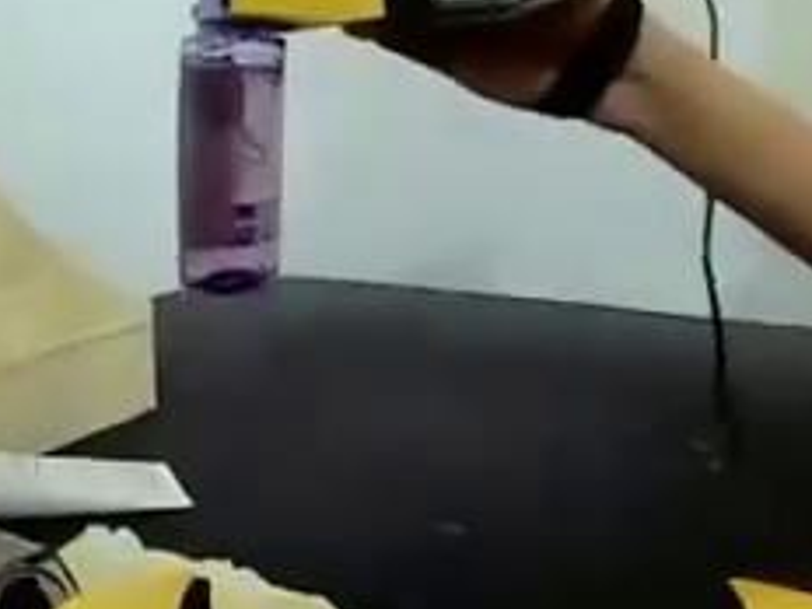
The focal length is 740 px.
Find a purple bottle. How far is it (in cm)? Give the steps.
Position in the image: (229, 64)
Edge pixels: (178, 126), (283, 129)
Span in the image = sqrt((283 - 178)^2 + (129 - 126)^2) = 105 px
Real span ≈ 3.5 cm
Distance from the camera = focal length * real span / span in the image = 740 * 3.5 / 105 = 24.7 cm
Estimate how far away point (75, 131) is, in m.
0.570
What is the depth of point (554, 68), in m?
0.311
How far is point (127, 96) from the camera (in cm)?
62.3
